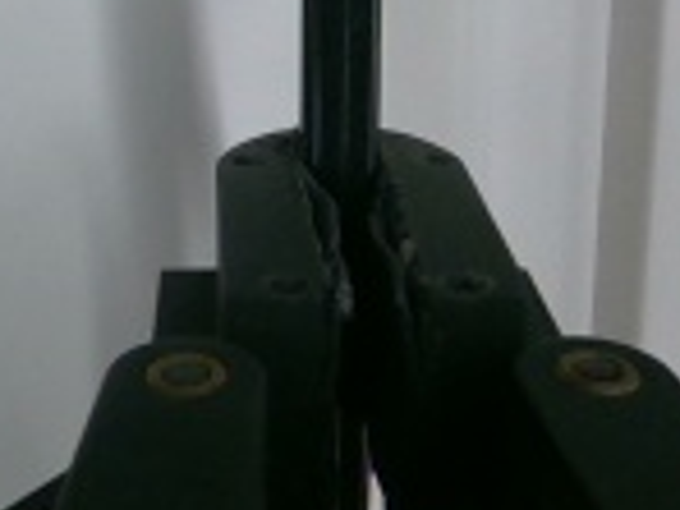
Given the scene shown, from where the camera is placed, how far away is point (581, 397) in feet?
0.240

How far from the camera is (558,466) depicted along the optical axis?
2.67 inches

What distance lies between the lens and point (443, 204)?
94 mm

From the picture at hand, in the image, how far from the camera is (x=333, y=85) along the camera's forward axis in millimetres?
100

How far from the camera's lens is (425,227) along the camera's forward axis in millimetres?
90

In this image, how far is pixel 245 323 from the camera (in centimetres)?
7.8
